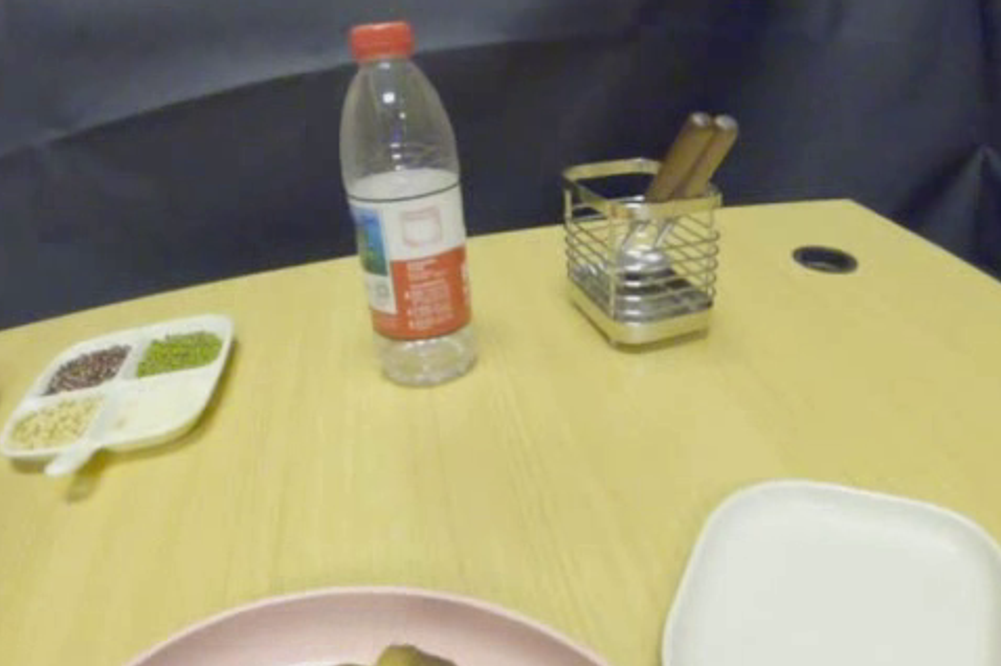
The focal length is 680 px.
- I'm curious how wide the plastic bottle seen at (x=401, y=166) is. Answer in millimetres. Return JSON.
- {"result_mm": 58}
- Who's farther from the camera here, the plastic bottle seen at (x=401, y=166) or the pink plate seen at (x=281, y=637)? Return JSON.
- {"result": "plastic bottle"}
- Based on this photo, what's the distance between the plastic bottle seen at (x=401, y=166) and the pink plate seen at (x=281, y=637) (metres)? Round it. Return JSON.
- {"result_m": 0.26}
